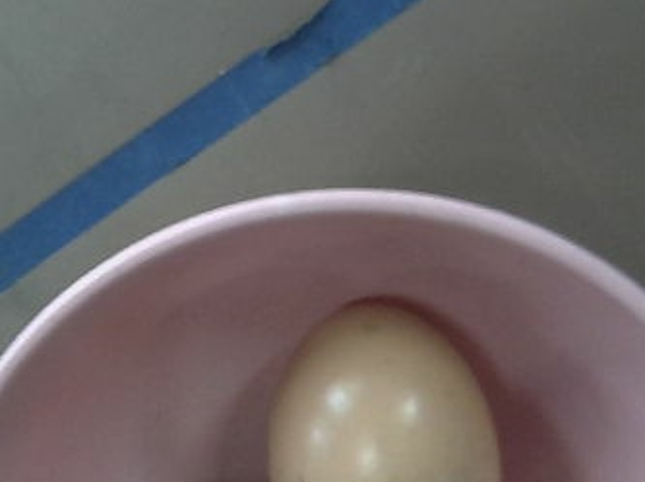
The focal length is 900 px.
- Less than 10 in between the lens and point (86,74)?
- yep
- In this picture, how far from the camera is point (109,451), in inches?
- Around 6.8 in.
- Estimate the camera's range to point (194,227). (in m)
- I'd say 0.128 m.
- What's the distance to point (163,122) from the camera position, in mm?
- Looks like 182 mm.
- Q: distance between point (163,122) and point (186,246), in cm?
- approx 5.8 cm
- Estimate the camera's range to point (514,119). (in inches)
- 7.2 in or so.
